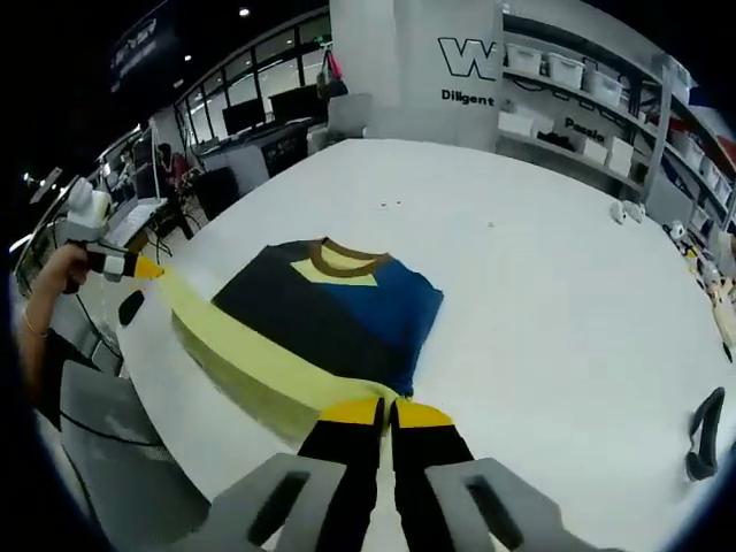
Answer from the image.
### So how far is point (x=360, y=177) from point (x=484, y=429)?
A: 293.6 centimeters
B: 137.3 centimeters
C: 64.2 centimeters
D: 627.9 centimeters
C

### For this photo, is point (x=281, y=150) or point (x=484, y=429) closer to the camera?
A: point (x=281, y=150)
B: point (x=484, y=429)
B

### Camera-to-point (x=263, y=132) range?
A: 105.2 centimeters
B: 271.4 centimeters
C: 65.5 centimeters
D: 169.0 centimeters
D

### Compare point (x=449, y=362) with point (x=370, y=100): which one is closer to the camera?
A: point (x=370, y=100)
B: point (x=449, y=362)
B

